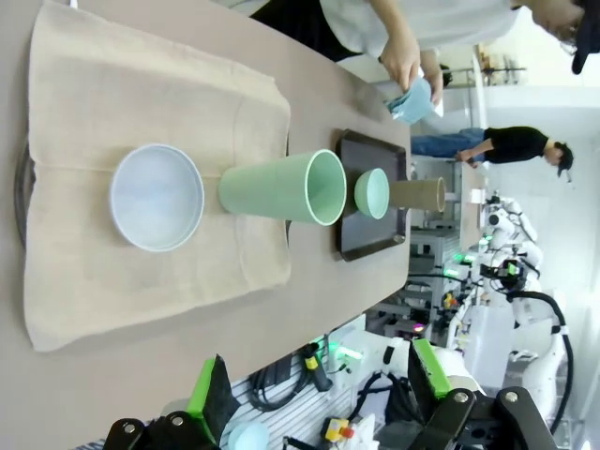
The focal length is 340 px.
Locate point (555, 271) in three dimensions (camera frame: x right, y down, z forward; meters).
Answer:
(3.336, 0.502, 3.431)

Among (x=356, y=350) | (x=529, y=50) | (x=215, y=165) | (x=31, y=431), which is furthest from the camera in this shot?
(x=529, y=50)

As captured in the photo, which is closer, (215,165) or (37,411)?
(37,411)

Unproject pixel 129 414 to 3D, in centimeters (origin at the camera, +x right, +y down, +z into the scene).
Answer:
(-23.2, 25.8, 39.3)

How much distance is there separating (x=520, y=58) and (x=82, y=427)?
15.423 ft

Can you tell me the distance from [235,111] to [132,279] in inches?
11.95

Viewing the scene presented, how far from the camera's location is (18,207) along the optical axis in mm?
265

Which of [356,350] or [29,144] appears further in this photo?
[356,350]

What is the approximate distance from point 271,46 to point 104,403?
0.67m

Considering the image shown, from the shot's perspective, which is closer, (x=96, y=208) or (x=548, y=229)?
(x=96, y=208)

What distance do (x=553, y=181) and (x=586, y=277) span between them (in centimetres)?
132.8

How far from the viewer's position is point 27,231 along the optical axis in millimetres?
273

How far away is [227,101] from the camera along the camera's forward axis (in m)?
0.50

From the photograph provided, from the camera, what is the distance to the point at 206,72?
46.1 cm

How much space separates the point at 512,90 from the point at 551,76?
1.932ft

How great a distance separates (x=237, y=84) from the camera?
51.5 cm

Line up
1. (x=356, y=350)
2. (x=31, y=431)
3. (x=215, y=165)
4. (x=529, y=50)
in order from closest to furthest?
1. (x=31, y=431)
2. (x=215, y=165)
3. (x=356, y=350)
4. (x=529, y=50)

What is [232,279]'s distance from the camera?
0.54 meters

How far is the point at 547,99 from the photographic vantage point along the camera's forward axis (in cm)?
315.0

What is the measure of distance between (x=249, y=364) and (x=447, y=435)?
601 mm

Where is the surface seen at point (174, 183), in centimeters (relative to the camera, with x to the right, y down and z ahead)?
(-14.8, -6.1, 40.2)

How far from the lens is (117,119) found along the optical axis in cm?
35.1

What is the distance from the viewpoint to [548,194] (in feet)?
11.21
